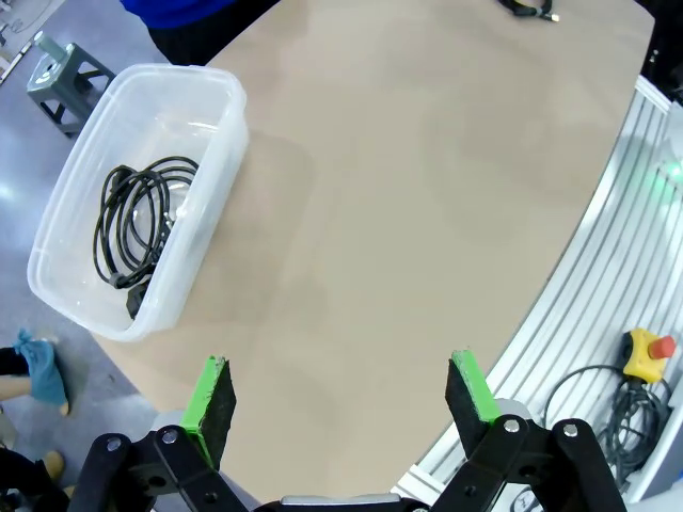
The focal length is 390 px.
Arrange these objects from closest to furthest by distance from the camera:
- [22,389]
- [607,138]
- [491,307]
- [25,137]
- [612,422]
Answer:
[491,307] < [607,138] < [612,422] < [22,389] < [25,137]

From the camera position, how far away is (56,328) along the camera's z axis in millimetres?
1414

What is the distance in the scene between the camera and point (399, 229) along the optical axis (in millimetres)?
472

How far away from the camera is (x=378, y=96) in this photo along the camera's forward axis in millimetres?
515

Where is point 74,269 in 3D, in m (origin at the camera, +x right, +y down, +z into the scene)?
(-0.367, 0.009, 0.446)

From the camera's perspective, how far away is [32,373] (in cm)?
118.8

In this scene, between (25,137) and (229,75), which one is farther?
(25,137)

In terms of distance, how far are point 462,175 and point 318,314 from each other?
257 mm

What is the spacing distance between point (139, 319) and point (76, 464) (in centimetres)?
160.3

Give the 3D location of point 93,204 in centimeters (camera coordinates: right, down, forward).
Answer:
(-34.3, -8.1, 45.8)

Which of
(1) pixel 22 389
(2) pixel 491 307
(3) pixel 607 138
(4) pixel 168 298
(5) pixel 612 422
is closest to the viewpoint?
(4) pixel 168 298

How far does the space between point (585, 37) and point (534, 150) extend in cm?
31.8

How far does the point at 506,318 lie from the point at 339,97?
374 mm

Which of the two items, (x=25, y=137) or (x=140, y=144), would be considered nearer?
(x=140, y=144)

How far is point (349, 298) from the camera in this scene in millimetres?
459

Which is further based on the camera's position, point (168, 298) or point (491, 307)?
point (491, 307)

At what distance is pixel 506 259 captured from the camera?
0.455m

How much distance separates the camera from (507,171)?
0.479 m

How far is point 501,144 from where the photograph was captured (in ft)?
1.600

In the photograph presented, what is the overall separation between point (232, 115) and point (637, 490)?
2.867 feet

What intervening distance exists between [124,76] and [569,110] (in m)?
0.650

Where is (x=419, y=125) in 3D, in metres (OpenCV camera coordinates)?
(0.109, -0.188, 0.501)

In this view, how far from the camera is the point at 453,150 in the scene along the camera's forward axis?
49.0 centimetres
